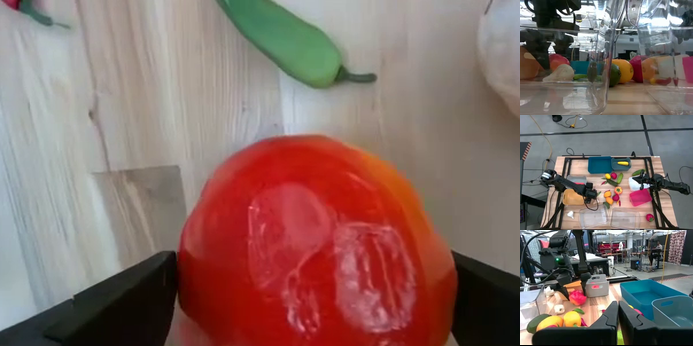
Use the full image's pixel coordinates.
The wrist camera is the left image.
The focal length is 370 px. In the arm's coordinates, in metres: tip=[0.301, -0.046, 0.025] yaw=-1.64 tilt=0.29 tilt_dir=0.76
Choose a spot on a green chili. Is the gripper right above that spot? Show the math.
Green chili: at (286, 38)
Going straight down, the gripper lands at: (306, 270)
Error right in the image: about -0.010 m
Error up in the image: about 0.070 m
Image right, in the arm's axes = (cos(yaw), sin(yaw)) = (cos(-1.64), sin(-1.64)) = (-0.069, -0.998)
Image up, in the arm's axes = (-sin(yaw), cos(yaw)) = (0.998, -0.069)
Move = error right * image right + error up * image up = -0.010 * (-0.069, -0.998) + 0.070 * (0.998, -0.069) = (0.071, 0.005) m
Target = tip + move = (0.301, -0.046) + (0.071, 0.005) = (0.372, -0.041) m
Length of the move = sqrt(0.071^2 + 0.005^2) = 0.071 m
Lined up (within 0.02 m)? 0.071 >= 0.02, so no
